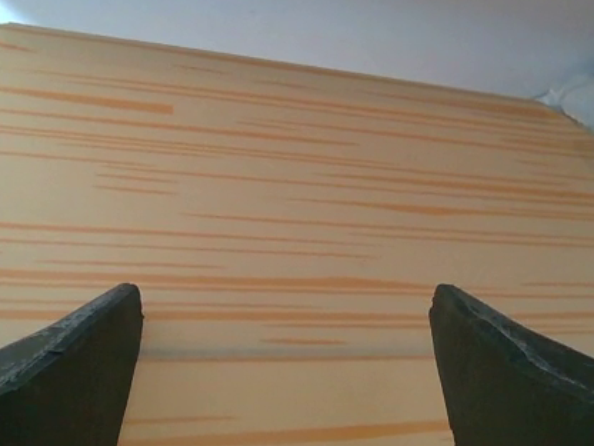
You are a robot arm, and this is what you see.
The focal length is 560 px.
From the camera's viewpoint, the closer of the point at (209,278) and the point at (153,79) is the point at (209,278).
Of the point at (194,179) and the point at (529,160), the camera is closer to the point at (194,179).
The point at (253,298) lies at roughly 164 millimeters from the camera.
